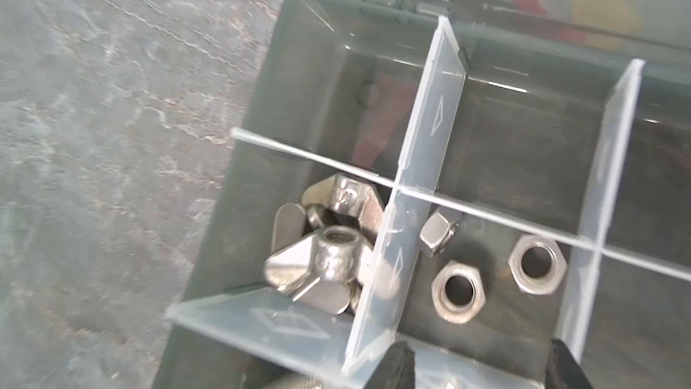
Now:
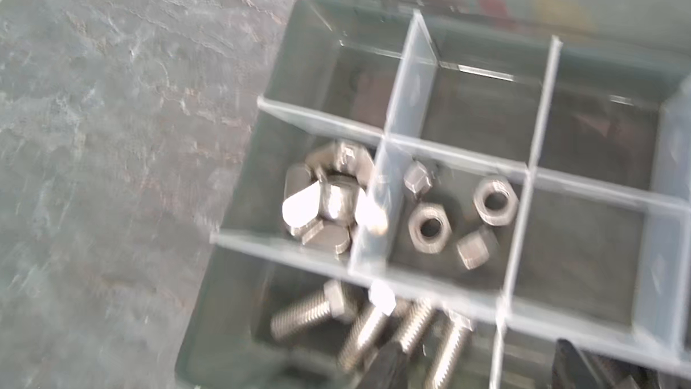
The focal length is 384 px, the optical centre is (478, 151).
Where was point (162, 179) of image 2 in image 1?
[136, 205]
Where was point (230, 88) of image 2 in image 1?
[216, 97]
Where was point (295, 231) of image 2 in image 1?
[284, 287]
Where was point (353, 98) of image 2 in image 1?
[361, 116]
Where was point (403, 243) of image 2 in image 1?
[419, 306]
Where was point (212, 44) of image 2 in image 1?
[197, 44]
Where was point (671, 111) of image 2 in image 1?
out of view
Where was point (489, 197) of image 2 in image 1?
[528, 254]
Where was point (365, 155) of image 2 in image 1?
[371, 194]
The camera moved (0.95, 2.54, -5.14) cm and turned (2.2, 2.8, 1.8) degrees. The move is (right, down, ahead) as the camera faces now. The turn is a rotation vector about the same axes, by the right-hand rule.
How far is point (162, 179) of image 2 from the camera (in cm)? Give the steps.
In image 1: (136, 205)
Lens distortion: small
With the camera's turn undone = (136, 205) rotated by (-2.2, -2.8, -1.8) degrees = (100, 235)
Disparity in x = 100 - 162 = -62 px
Pixels from centre = 100 - 478 = -378 px
Depth = (focal length · move right - pixels from centre · move ahead) / disparity = (384 · 0.95 - (-378) · (-5.14)) / (-62) = (364.8 - 1942.92) / (-62) = -1578.12 / (-62) = 25.5 cm
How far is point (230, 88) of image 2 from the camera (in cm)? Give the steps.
In image 1: (216, 97)
Lens distortion: small
With the camera's turn undone = (216, 97) rotated by (-2.2, -2.8, -1.8) degrees = (187, 119)
Disparity in x = 187 - 230 = -43 px
Pixels from centre = 187 - 478 = -291 px
Depth = (focal length · move right - pixels from centre · move ahead) / disparity = (384 · 0.95 - (-291) · (-5.14)) / (-43) = (364.8 - 1495.74) / (-43) = -1130.94 / (-43) = 26.3 cm
